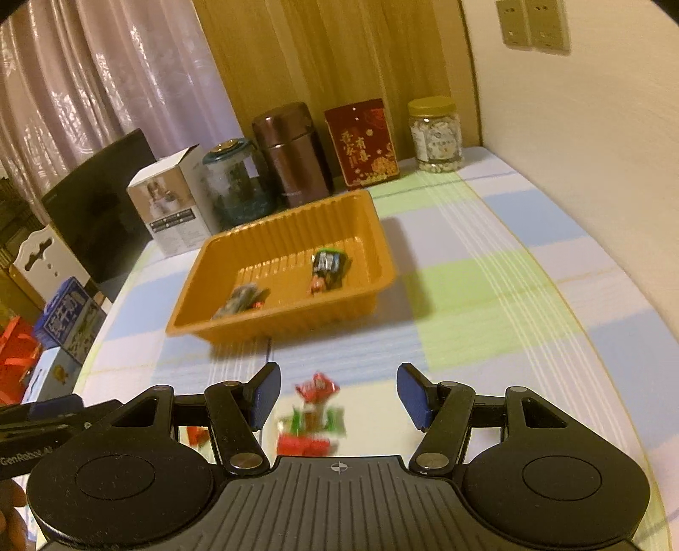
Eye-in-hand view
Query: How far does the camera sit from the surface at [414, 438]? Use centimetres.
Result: Approx. 24.6 cm
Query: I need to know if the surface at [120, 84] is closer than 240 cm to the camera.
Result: Yes
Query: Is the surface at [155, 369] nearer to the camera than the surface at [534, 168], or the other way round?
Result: The surface at [155, 369]
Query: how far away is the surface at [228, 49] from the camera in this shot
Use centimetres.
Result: Approx. 44.7 cm
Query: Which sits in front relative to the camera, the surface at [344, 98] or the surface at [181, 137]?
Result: The surface at [344, 98]
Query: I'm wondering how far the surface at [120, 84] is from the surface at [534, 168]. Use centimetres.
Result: Approx. 171.1 cm
